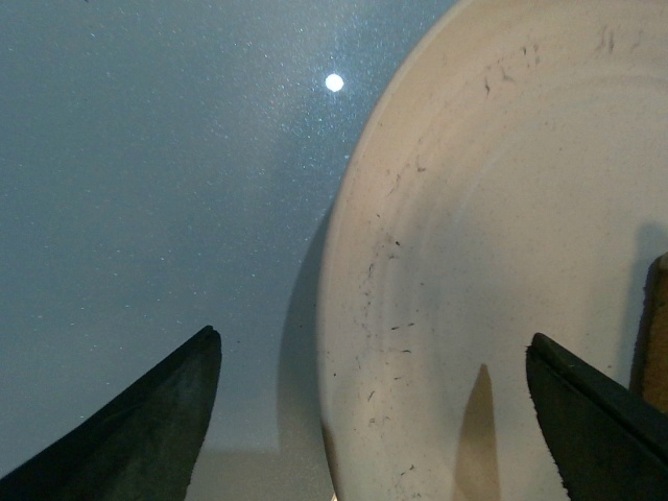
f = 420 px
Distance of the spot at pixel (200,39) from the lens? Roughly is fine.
0.13 m
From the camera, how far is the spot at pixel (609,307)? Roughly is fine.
0.12 m
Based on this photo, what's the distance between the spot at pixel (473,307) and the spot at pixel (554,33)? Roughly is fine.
0.08 m
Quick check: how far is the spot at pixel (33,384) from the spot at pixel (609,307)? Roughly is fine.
0.17 m
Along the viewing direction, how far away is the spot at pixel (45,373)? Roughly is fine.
0.12 m
